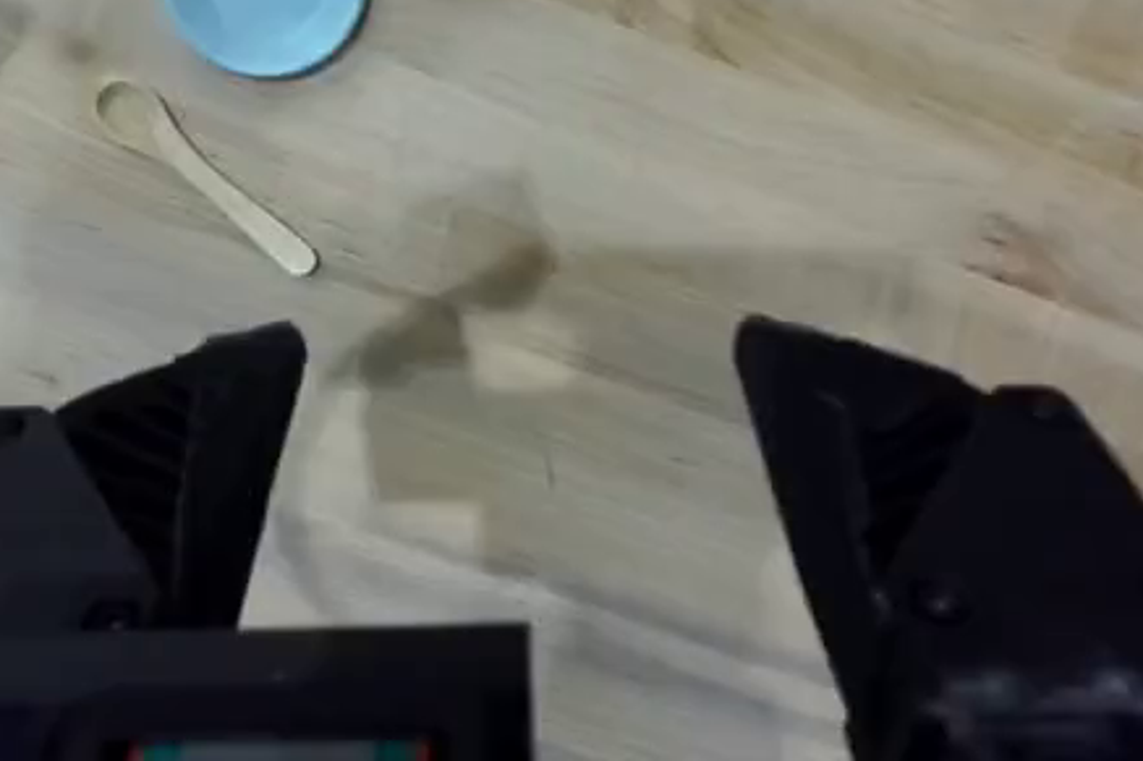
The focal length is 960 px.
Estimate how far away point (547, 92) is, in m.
0.388
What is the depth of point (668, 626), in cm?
38.9
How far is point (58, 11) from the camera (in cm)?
38.1
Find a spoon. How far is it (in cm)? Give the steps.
Position in the image: (129, 108)
Edge pixels: (101, 84), (293, 276)
Apparent span = √((293 − 101)² + (276 − 84)²) = 272 px
Real span ≈ 10.9 cm
Distance = focal length × real span / apparent span = 960 × 10.9 / 272 = 38.5 cm
